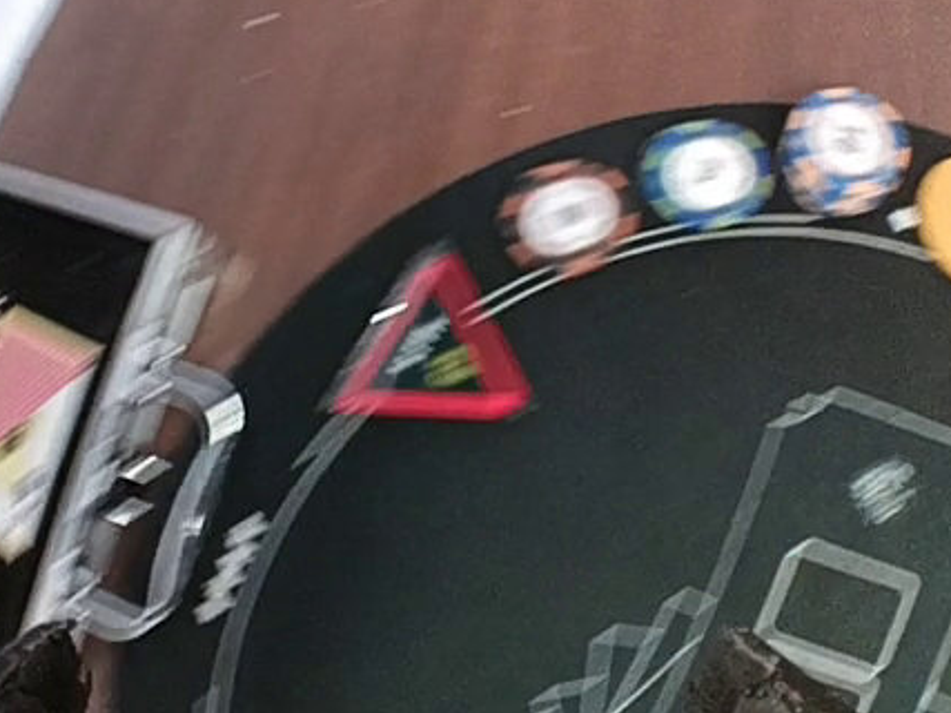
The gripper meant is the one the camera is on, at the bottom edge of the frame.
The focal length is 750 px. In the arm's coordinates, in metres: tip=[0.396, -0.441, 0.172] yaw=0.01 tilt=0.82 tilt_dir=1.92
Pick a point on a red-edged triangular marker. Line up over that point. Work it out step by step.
Red-edged triangular marker: at (437, 362)
Spot straight below the gripper: (544, 602)
Gap right in the picture ≈ -0.034 m
Gap up in the picture ≈ 0.084 m
Picture right, in the arm's axes = (cos(yaw), sin(yaw)) = (cos(0.01), sin(0.01)) = (1.000, 0.010)
Picture up, in the arm's axes = (-sin(yaw), cos(yaw)) = (-0.010, 1.000)
Move = gap right × picture right + gap up × picture up = -0.034 × (1.000, 0.010) + 0.084 × (-0.010, 1.000) = (-0.035, 0.084) m
New position = tip + move = (0.396, -0.441) + (-0.035, 0.084) = (0.361, -0.357) m
Length of the move = √((-0.035)² + 0.084²) = 0.091 m
Already lined up (within 0.02 m)? 0.091 ≥ 0.02, so no
